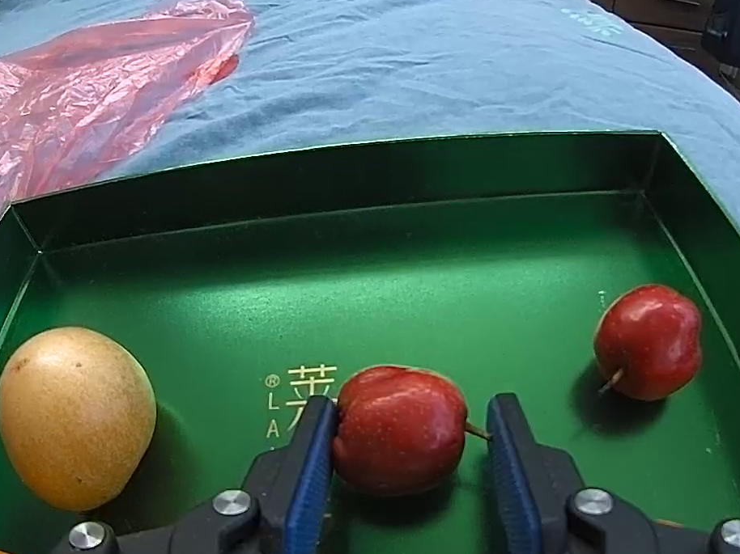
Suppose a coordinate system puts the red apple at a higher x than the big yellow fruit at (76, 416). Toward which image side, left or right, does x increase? right
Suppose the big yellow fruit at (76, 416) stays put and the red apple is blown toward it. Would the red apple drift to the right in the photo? no
